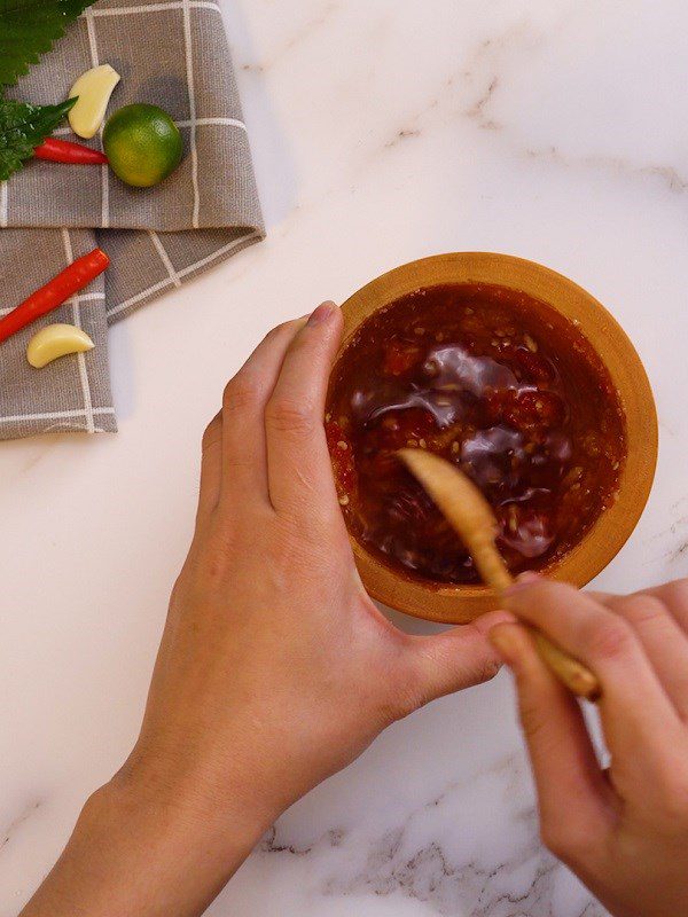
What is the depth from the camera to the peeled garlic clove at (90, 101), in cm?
64.5
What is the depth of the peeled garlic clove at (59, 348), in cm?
64.1
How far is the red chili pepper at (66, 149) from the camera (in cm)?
64.8
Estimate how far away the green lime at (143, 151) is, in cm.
63.0
